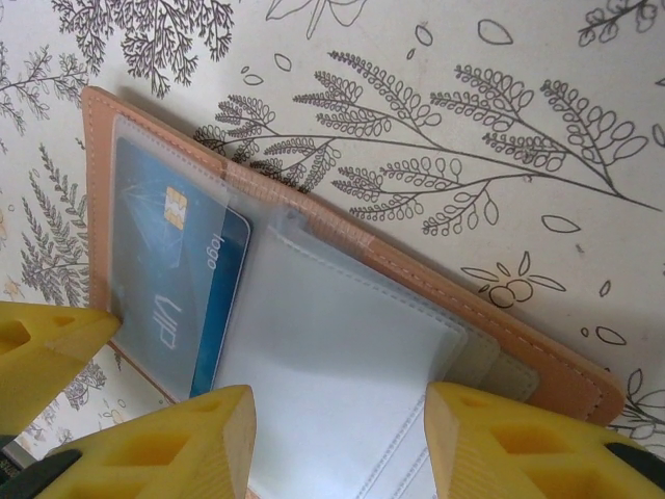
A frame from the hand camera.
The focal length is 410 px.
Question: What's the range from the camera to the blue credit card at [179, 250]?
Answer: 12.3 centimeters.

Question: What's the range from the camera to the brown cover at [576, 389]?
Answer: 8.0 centimeters.

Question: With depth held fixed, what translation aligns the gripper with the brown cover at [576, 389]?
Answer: Right: 4.7 centimeters; up: 1.2 centimeters.

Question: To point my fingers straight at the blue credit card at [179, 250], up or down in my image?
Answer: Up.

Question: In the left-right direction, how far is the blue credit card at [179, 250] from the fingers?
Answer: Left: 4.8 centimeters.

